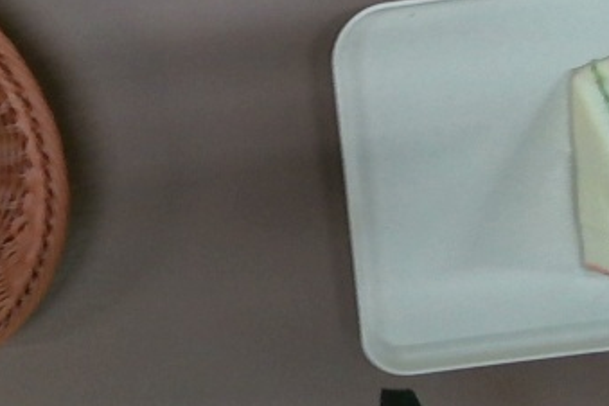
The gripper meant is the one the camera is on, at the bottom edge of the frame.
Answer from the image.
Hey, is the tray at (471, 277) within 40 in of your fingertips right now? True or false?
True.
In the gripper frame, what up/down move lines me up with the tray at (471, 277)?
Down: 2.9 in.
